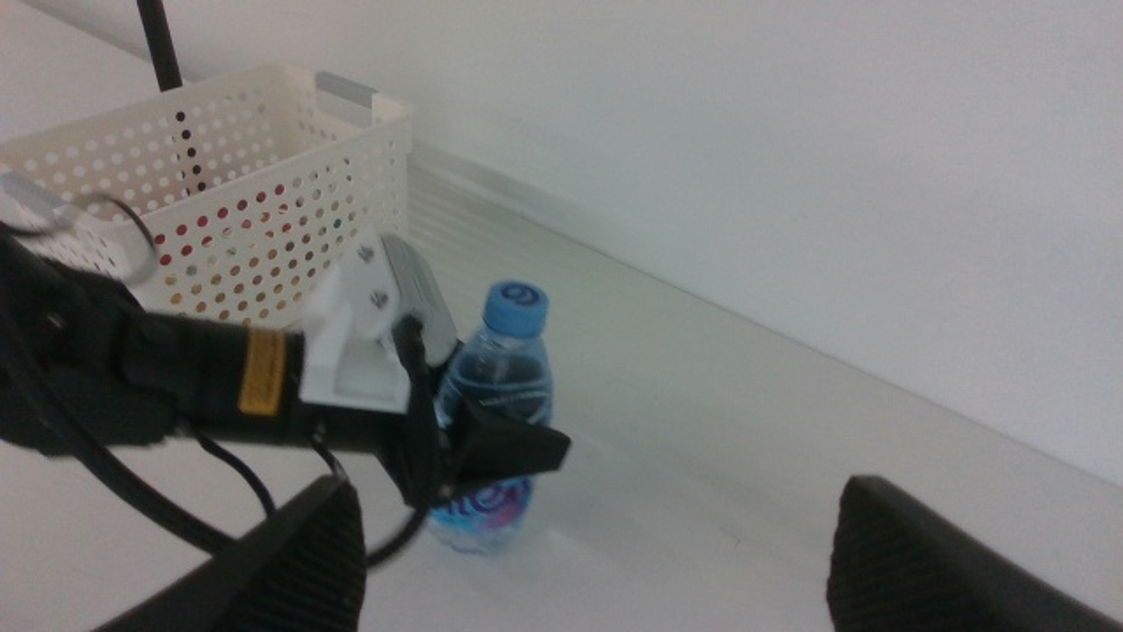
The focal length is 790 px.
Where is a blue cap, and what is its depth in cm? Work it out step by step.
Position in the image: (516, 308)
Edge pixels: (487, 302), (545, 315)
Apparent size = sqrt((545 - 487)**2 + (315 - 302)**2) = 59 px
Real size ~ 2.9 cm
Distance = focal length * real size / apparent size = 790 * 2.9 / 59 = 38.8 cm
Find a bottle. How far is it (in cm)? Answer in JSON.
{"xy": [497, 374], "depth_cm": 39.5}
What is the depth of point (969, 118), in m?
0.492
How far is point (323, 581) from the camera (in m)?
0.100
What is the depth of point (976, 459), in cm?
55.3
